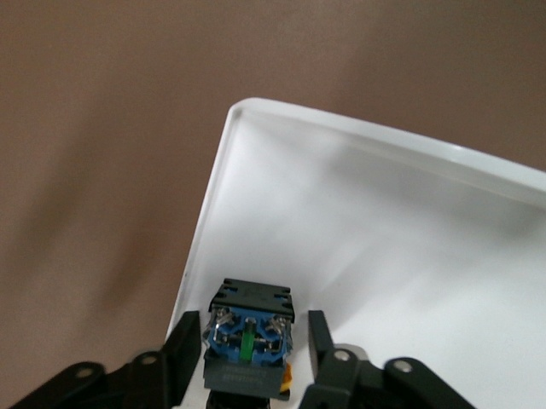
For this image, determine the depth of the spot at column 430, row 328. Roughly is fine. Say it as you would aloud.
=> seventeen centimetres
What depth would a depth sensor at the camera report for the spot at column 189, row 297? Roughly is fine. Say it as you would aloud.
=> seventeen centimetres
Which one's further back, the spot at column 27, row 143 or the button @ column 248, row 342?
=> the spot at column 27, row 143
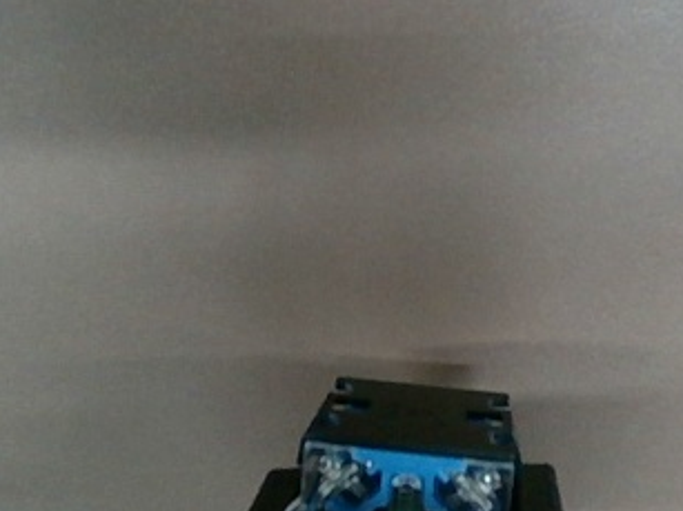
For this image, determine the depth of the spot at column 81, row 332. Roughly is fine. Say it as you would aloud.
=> seventeen centimetres
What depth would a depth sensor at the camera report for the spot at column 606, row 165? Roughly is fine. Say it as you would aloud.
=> fifteen centimetres
